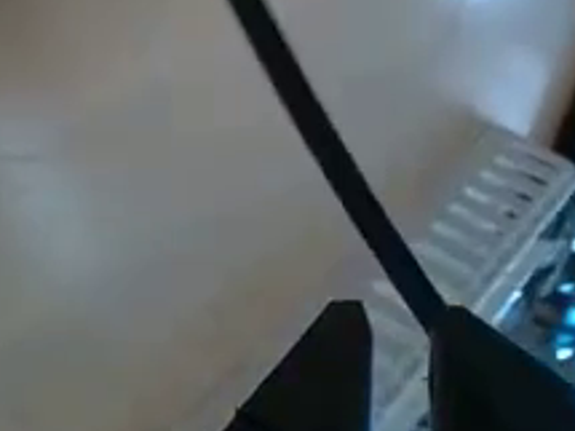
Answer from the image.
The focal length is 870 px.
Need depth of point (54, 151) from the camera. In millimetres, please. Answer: 156 mm.
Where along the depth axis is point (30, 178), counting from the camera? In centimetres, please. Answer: 15.4 cm.
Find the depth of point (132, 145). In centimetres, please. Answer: 17.6 cm.
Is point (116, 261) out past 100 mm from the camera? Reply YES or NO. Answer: YES.
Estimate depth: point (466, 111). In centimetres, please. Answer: 36.1 cm.
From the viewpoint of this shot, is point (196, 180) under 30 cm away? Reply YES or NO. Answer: YES.
